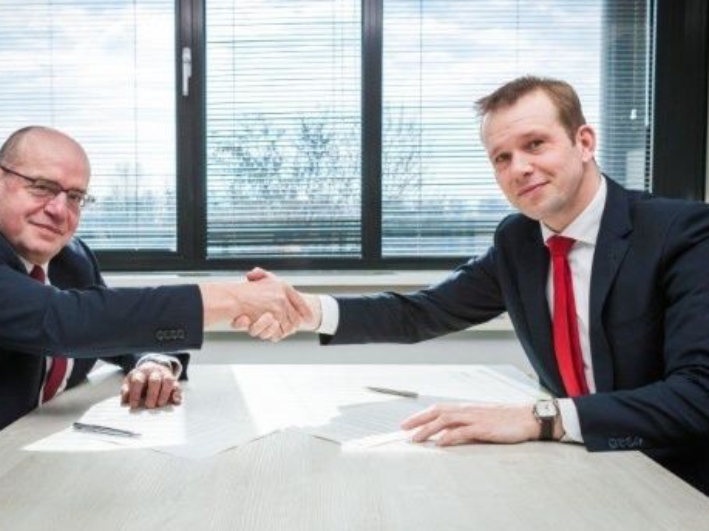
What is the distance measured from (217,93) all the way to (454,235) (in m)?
1.18

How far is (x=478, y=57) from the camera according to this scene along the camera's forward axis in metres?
3.28

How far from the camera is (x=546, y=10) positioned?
3281 mm

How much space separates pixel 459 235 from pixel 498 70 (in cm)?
72

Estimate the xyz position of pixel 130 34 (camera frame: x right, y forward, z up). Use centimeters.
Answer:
(-94, 320, 97)

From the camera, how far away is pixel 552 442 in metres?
1.26

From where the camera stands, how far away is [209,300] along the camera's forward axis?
5.15ft

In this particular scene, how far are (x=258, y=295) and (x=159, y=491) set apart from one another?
83cm

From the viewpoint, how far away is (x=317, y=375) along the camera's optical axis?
1812 millimetres

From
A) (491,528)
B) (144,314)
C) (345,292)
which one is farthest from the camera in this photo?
(345,292)

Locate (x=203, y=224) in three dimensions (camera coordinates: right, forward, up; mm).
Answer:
(-647, 3280, 175)

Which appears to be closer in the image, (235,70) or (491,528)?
(491,528)

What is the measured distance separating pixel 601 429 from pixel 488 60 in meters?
2.34

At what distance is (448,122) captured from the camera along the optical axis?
10.8ft

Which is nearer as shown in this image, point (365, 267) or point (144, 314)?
point (144, 314)

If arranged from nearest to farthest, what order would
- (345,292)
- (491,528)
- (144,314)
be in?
(491,528)
(144,314)
(345,292)

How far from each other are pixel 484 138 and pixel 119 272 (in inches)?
77.9

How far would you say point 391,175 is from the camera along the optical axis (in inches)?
131

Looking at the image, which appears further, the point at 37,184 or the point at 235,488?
the point at 37,184

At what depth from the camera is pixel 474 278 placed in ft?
6.47

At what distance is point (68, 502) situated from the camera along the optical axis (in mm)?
947

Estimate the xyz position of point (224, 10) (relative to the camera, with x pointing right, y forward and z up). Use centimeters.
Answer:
(-55, 321, 108)

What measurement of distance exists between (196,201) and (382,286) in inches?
34.6
